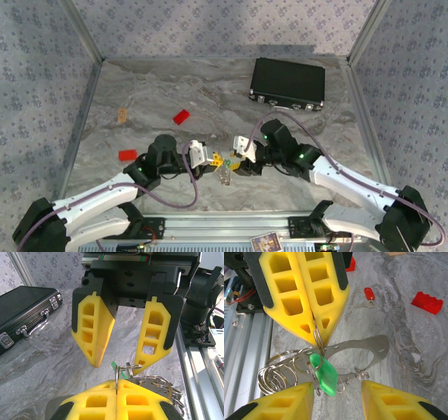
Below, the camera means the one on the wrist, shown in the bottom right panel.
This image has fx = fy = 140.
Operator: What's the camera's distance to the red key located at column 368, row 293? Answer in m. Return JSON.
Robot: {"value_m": 0.360}
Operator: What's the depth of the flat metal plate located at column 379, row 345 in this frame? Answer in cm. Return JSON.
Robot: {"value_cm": 28.7}
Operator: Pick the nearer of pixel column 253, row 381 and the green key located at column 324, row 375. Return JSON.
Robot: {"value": "green key located at column 324, row 375"}
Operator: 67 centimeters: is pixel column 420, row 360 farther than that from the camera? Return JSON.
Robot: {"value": false}
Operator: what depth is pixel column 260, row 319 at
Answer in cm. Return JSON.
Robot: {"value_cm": 31.5}
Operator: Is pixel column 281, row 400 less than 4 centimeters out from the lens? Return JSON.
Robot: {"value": false}
